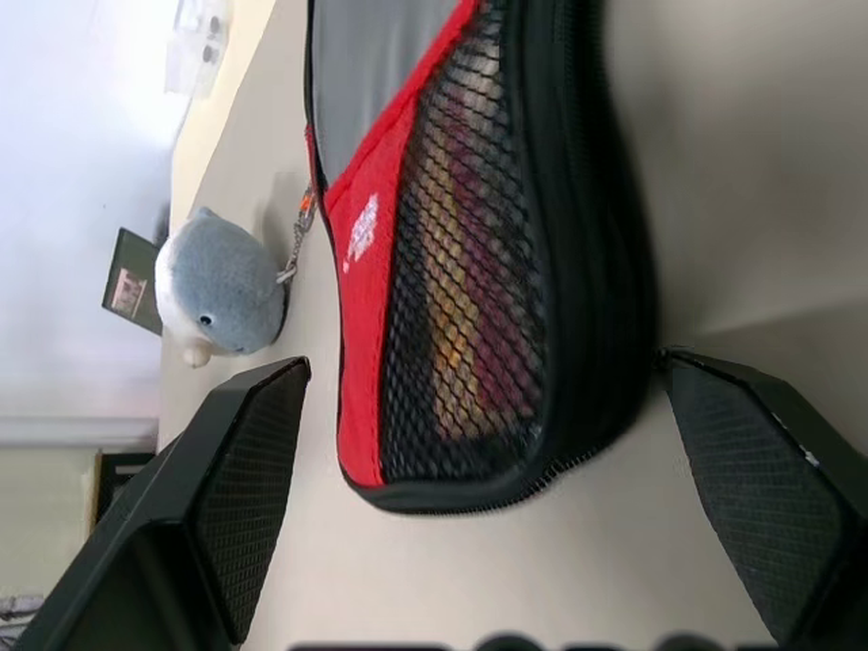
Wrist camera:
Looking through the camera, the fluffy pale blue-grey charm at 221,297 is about 11.3 in away.
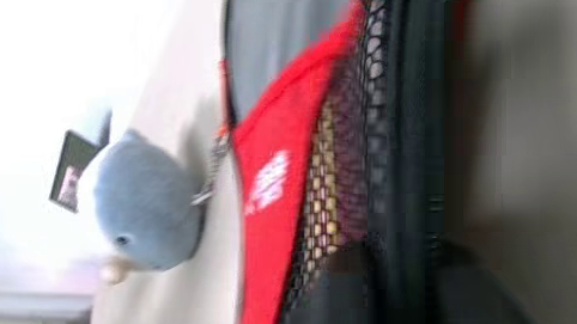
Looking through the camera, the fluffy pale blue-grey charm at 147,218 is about 11.9 in away.
